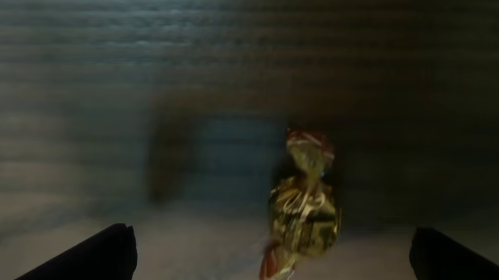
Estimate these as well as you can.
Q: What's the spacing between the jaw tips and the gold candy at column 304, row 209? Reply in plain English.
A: Measured from the fingertips, the gold candy at column 304, row 209 is 1.3 cm away.
